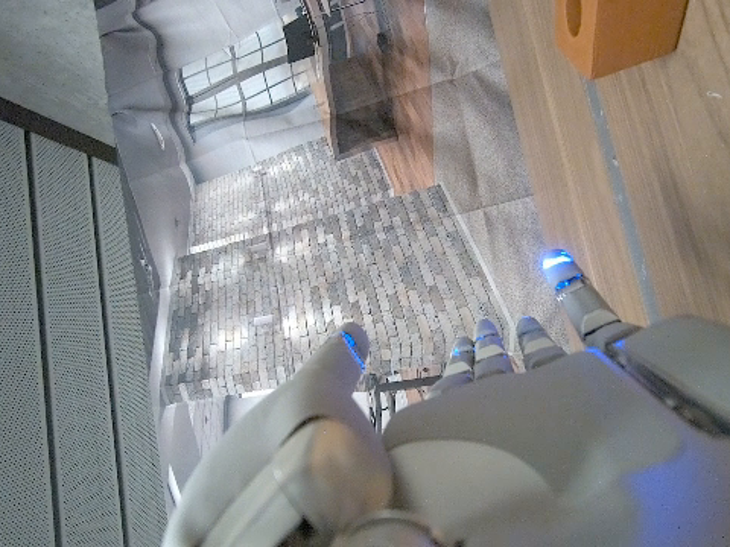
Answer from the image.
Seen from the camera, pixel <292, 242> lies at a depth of 665 millimeters.
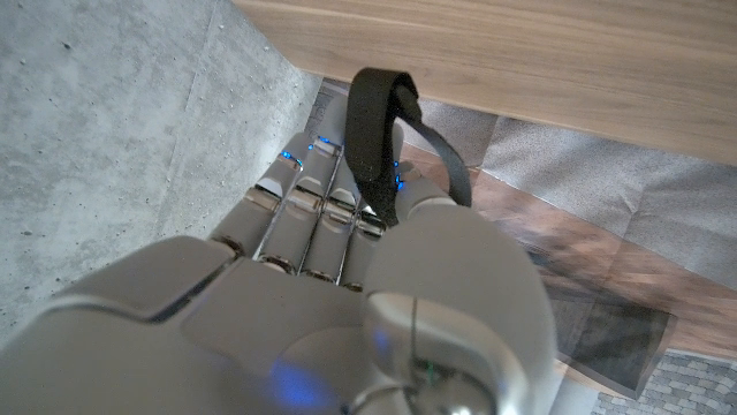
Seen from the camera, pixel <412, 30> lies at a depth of 294 millimeters.
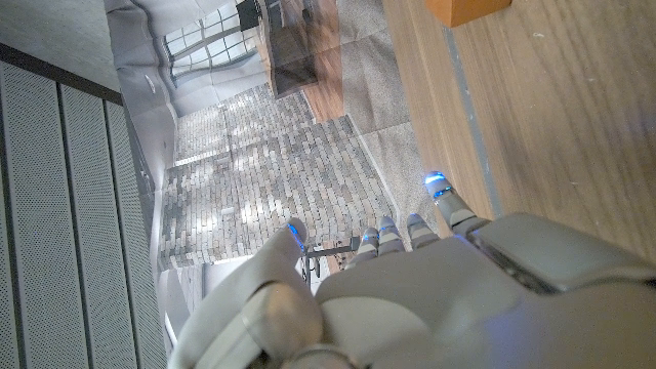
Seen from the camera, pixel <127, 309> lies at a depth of 1205 millimeters.
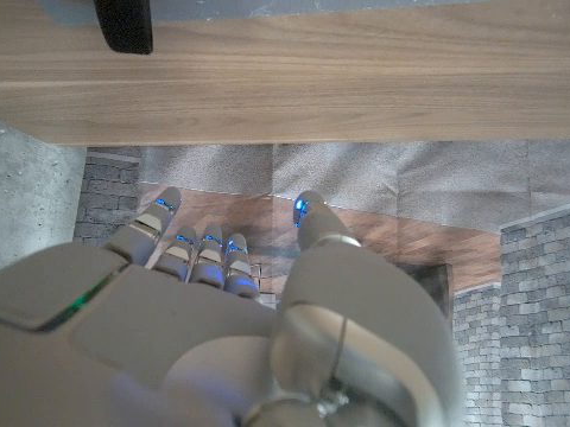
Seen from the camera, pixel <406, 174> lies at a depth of 485 millimeters.
